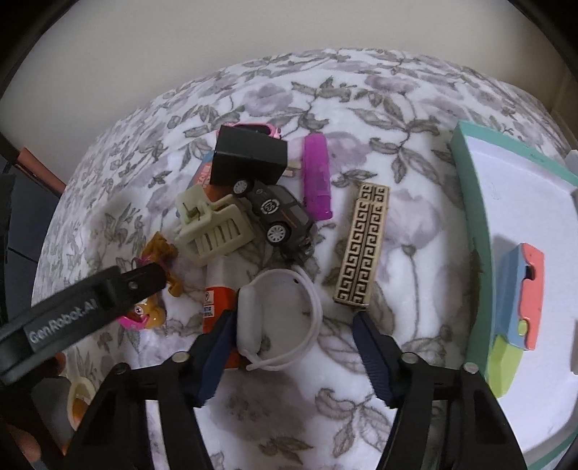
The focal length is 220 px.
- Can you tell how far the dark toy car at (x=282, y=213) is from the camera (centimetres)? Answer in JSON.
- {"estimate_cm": 12.3}
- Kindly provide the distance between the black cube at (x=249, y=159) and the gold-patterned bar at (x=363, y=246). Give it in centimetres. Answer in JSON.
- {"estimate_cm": 8.8}
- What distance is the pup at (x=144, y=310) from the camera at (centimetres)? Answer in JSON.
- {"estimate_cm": 13.6}
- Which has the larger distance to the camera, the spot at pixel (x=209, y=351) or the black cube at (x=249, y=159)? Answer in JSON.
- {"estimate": "black cube at (x=249, y=159)"}
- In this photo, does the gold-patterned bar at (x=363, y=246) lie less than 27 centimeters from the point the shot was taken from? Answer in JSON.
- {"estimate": true}
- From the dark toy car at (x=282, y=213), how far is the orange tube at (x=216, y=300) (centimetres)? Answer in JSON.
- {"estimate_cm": 6.5}
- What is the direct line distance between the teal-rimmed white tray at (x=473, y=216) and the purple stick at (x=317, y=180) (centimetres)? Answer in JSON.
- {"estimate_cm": 11.5}
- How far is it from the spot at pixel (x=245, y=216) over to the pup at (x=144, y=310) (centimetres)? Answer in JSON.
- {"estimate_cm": 10.5}
